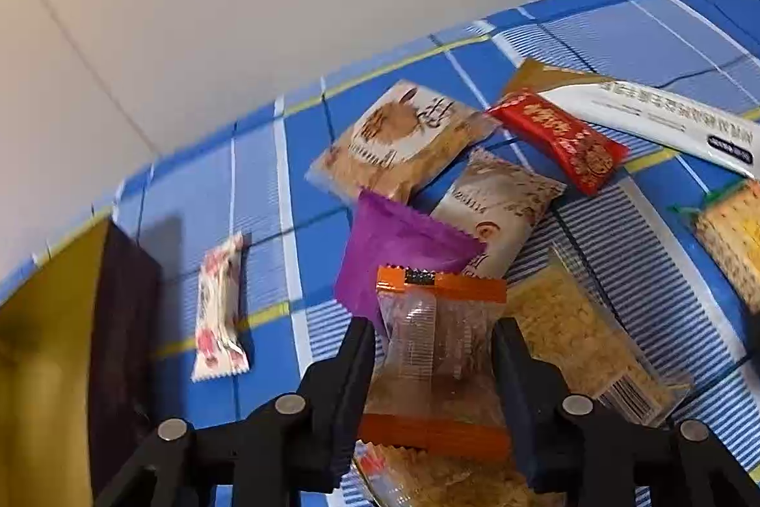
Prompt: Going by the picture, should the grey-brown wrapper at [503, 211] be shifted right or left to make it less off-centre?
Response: left

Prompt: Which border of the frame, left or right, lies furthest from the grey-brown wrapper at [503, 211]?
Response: left

